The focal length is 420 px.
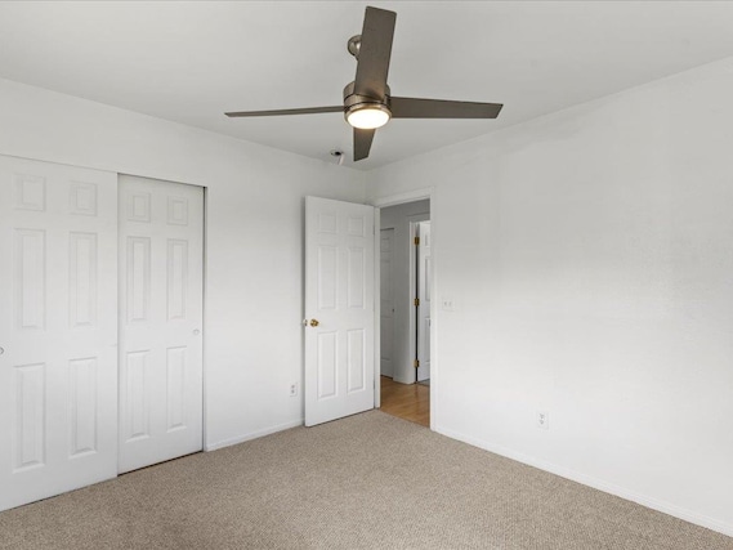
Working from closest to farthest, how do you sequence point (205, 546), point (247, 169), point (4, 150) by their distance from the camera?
1. point (205, 546)
2. point (4, 150)
3. point (247, 169)

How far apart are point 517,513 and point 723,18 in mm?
2665

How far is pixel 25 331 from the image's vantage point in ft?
8.41

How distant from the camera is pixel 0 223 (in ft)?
8.16

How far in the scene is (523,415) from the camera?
3.02 m

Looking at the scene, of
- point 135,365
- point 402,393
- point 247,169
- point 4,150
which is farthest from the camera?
point 402,393

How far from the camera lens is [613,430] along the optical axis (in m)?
2.54

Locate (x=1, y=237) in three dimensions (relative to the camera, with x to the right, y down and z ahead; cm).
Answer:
(-209, -21, 249)

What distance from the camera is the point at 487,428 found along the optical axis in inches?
129

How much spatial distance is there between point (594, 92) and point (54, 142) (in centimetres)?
334

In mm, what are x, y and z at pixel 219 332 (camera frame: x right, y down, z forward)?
(-1160, 460, 3376)

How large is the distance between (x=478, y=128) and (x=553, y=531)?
265 cm

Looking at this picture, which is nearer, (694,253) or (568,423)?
(694,253)

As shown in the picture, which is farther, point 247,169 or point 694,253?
point 247,169

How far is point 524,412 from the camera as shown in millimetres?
3013

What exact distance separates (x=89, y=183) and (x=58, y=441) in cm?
163

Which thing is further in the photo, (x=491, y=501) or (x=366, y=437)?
(x=366, y=437)

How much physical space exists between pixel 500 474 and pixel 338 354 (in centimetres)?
178

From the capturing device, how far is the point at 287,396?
380 cm

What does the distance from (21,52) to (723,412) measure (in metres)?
4.08

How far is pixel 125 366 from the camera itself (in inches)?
117

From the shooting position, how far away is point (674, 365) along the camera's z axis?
7.57ft

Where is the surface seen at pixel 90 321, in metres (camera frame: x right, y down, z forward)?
(-1.78, 0.30, 2.79)
